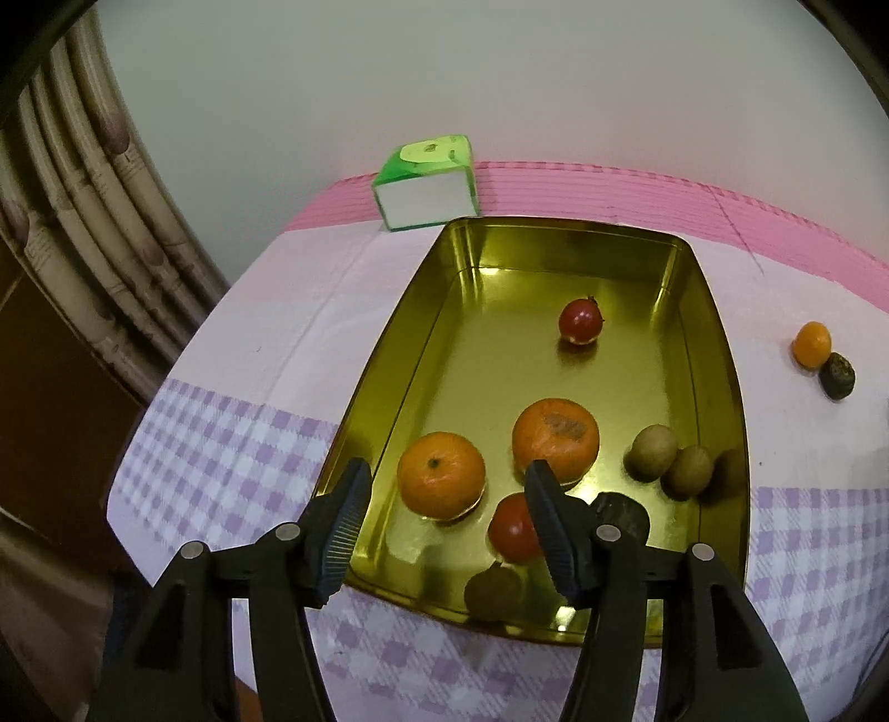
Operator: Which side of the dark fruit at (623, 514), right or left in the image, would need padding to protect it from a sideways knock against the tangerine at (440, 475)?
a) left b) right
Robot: a
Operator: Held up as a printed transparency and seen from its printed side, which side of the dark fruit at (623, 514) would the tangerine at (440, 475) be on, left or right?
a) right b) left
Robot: b
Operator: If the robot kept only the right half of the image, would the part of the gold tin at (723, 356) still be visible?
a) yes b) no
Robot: a
